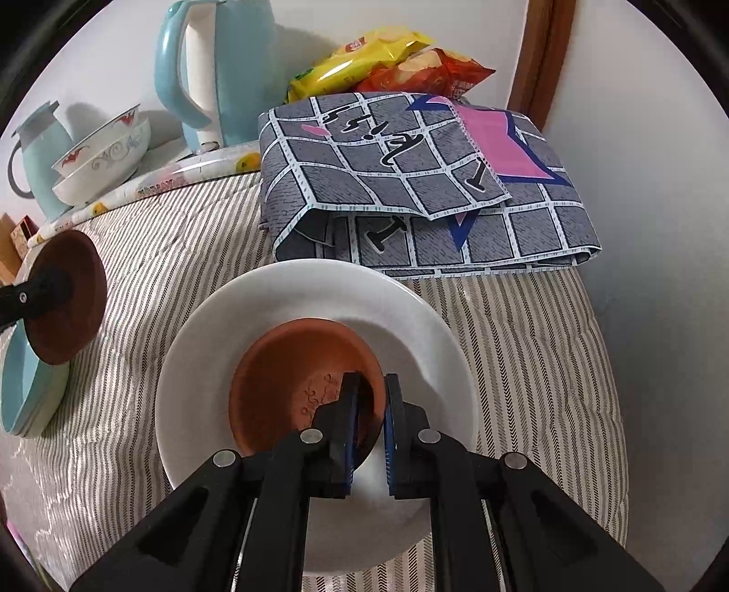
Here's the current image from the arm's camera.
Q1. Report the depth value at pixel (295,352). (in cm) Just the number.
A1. 12.1

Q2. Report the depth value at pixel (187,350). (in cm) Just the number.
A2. 9.7

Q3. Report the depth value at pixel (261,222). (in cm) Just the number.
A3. 18.4

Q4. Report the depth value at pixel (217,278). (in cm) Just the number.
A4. 18.2

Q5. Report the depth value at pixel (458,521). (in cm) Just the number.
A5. 4.6

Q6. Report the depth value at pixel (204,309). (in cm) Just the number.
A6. 10.2

